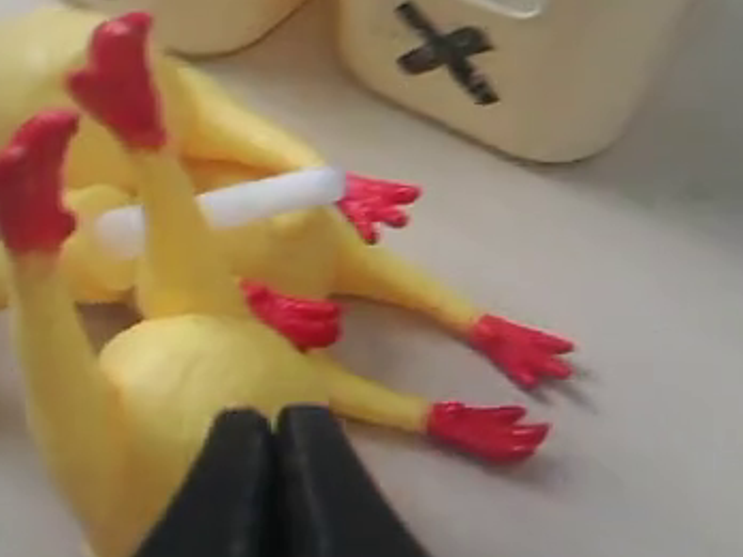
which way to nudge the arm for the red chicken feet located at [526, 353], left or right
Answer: Right.
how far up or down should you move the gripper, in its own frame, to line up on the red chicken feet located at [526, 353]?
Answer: Down: 13.7 cm.
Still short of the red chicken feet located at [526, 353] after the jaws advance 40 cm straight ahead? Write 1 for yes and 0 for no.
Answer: 0
